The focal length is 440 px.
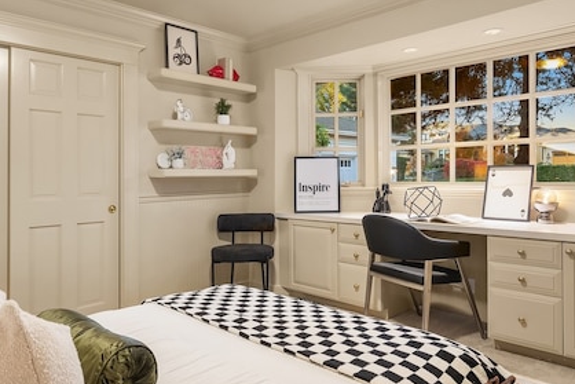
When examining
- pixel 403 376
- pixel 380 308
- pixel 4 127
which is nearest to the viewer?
pixel 403 376

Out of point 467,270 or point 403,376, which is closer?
point 403,376

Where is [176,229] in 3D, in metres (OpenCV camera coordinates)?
(-0.96, 0.31, 3.81)

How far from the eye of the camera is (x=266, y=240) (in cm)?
416

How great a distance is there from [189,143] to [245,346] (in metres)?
2.58

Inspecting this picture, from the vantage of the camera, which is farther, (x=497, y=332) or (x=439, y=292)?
(x=439, y=292)

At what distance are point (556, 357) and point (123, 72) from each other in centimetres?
351

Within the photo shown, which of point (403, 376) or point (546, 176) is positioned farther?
point (546, 176)

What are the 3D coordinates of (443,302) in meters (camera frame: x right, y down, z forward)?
(1.27, 0.89, 3.72)

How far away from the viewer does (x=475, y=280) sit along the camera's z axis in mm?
3532

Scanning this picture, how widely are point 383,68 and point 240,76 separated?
1377 millimetres

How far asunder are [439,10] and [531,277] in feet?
5.95

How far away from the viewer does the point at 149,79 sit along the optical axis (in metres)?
3.55

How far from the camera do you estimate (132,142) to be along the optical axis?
3439 mm

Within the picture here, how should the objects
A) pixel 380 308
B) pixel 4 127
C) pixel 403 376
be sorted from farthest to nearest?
pixel 380 308
pixel 4 127
pixel 403 376

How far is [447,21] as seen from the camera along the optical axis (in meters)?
2.92

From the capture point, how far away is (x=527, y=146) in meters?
3.40

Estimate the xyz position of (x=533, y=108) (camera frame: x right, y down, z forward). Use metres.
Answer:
(1.86, -0.64, 3.36)

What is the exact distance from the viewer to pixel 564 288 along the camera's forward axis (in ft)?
8.62

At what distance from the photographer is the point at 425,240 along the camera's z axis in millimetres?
2885

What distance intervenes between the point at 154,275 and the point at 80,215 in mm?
808

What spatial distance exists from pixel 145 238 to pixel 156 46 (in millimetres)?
1597

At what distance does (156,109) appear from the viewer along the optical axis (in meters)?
3.63
